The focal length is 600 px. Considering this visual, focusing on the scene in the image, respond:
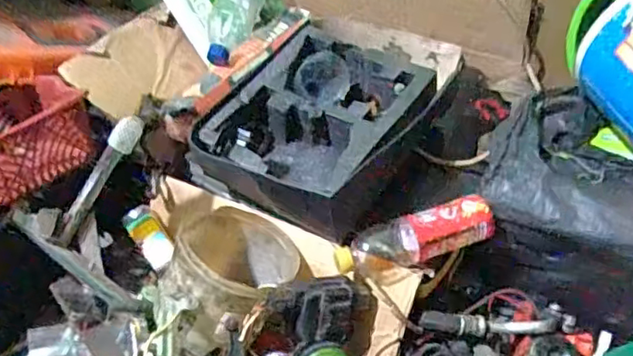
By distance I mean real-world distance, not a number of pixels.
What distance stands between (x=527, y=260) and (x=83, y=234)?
0.572 metres

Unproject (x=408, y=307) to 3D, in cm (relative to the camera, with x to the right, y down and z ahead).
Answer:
(10.8, 15.3, 70.3)

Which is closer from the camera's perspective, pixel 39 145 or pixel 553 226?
pixel 553 226

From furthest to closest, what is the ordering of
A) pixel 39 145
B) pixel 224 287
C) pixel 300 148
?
pixel 300 148 → pixel 39 145 → pixel 224 287

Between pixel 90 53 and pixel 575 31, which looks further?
pixel 90 53

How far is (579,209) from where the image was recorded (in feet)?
2.203

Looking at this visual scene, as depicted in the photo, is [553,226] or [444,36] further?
[444,36]

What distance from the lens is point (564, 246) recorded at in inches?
28.96

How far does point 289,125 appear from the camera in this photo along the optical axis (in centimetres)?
79.8

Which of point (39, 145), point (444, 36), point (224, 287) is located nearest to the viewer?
point (224, 287)

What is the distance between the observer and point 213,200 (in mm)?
817

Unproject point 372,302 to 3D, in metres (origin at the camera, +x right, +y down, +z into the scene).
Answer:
(0.067, 0.148, 0.708)

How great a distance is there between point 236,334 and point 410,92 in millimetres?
358

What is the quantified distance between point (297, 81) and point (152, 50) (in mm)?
262

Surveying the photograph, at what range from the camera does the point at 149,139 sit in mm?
856

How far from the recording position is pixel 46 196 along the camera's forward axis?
773 mm

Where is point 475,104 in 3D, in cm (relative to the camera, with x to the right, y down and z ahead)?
(23.4, -10.9, 88.0)

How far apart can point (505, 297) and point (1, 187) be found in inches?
25.30

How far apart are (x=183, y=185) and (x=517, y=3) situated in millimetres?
536

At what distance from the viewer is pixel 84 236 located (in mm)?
775

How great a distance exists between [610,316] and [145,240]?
62.6 centimetres

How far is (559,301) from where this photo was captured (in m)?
0.768

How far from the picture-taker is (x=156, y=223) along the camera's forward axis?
2.804 ft
